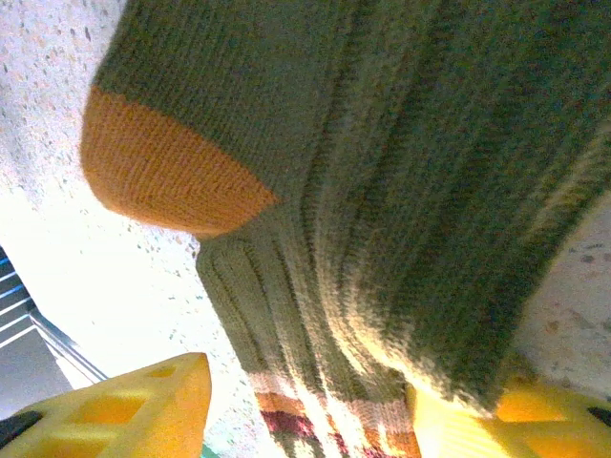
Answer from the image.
[request] The argyle sock at (380, 167) closer than 3 cm to the fingertips? Reply YES or NO.
[reply] NO
